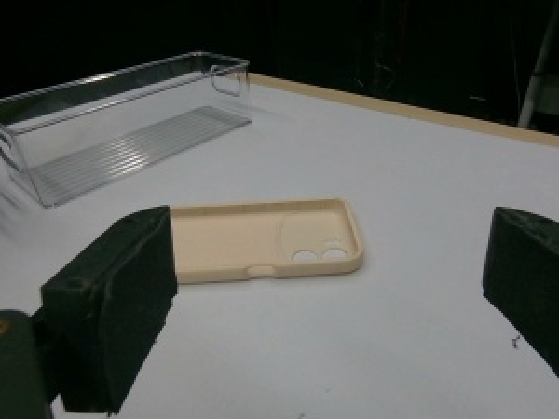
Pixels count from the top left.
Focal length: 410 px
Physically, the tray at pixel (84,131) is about 0.257 m in length.
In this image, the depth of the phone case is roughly 0.302 m.
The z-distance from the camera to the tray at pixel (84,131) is 0.355 m.
